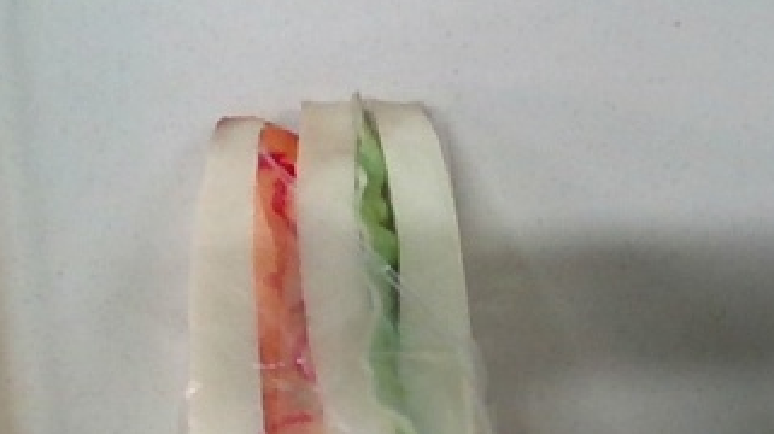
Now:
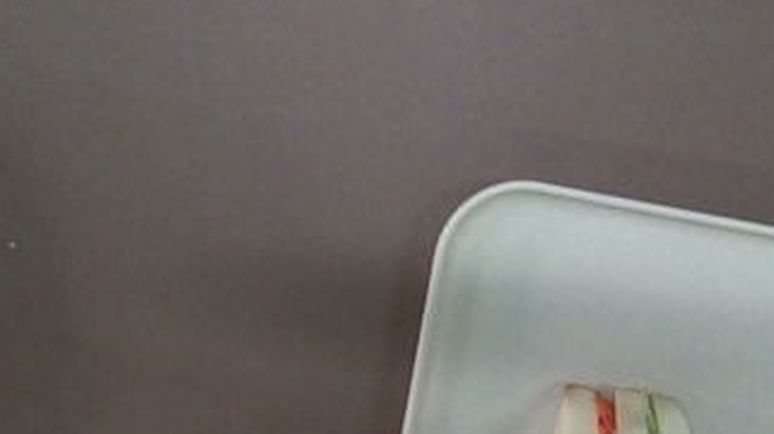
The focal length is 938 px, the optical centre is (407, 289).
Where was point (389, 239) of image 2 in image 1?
out of view
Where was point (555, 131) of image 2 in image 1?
out of view
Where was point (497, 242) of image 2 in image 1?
out of view
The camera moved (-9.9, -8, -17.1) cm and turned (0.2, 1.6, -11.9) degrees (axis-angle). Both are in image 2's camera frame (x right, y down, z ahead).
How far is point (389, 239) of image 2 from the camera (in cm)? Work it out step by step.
In image 1: out of view, so can't triangulate
Estimated depth ≈ 36.9 cm
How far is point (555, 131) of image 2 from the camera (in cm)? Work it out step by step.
In image 1: out of view, so can't triangulate
Estimated depth ≈ 35.7 cm
